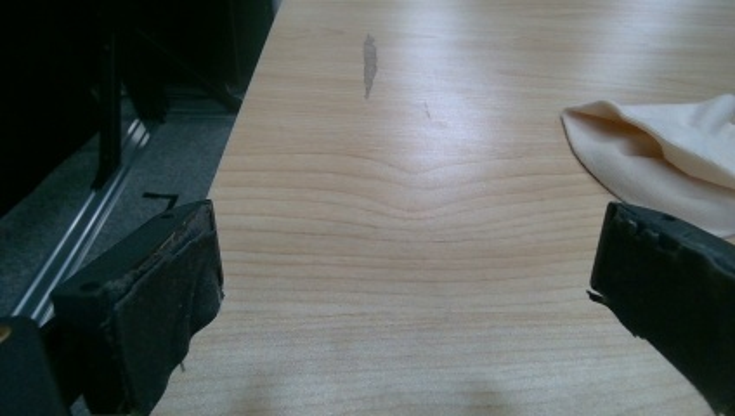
Input: Depth to the surface at 656,149, please.
[A] 38 centimeters
[B] 19 centimeters
[C] 76 centimeters
[D] 154 centimeters
Output: [B]
Input: farther from camera: the surface at 250,262 or the surface at 108,163?
[A] the surface at 108,163
[B] the surface at 250,262
Output: [A]
Input: depth of the surface at 494,316
[A] 6 centimeters
[B] 3 centimeters
[C] 28 centimeters
[D] 13 centimeters
Output: [D]
Input: Is the surface at 732,189 nearer to the camera than the surface at 198,108, or the other way round?
[A] the surface at 198,108
[B] the surface at 732,189
Output: [B]
Input: Estimate the distance between the camera and the surface at 552,210.
[A] 4 centimeters
[B] 8 centimeters
[C] 17 centimeters
Output: [C]
Input: distance from the surface at 198,108 to the surface at 656,149?
[A] 75 centimeters
[B] 139 centimeters
Output: [B]
